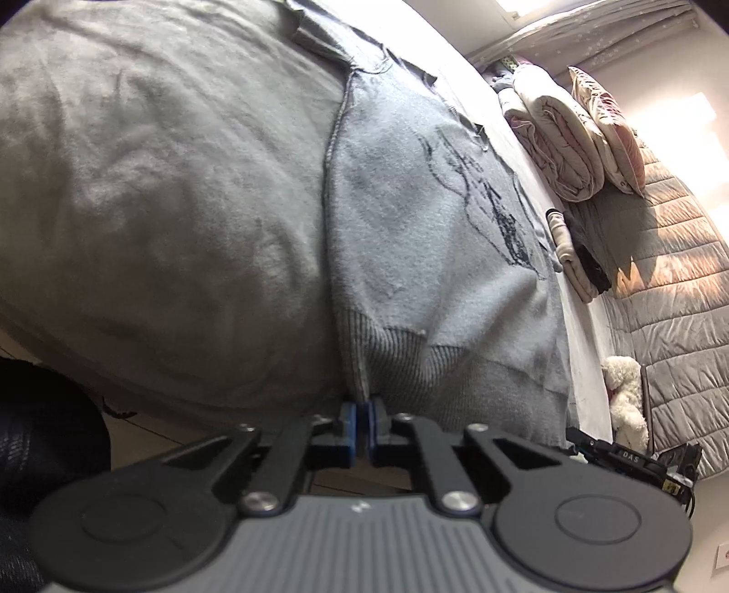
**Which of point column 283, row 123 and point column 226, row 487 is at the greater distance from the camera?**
Comparing how far point column 283, row 123 and point column 226, row 487 are from the camera, the farther is point column 283, row 123.

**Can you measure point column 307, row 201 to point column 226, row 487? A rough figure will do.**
A straight line from point column 307, row 201 to point column 226, row 487 would be 0.15 m long.

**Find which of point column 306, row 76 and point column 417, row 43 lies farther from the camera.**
Between point column 417, row 43 and point column 306, row 76, the one that lies farther from the camera is point column 417, row 43.

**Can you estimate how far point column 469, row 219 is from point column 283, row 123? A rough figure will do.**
Measured in 3D, the distance from point column 283, row 123 to point column 469, row 219 is 0.20 m.

